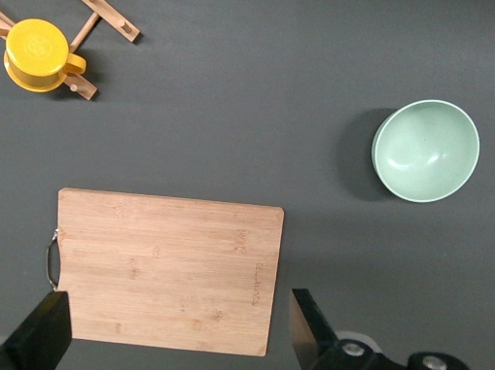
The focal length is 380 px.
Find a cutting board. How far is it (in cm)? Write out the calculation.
Location: (166, 272)
Opposite edges: (60, 262), (274, 282)
Size in the image = sqrt((274 - 60)^2 + (282 - 262)^2) = 215 px
Physical size ≈ 32.5 cm
Depth = focal length * physical size / size in the image = 380 * 32.5 / 215 = 57.4 cm
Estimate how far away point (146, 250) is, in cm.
56.3
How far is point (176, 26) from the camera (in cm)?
52.4
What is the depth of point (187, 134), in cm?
54.7
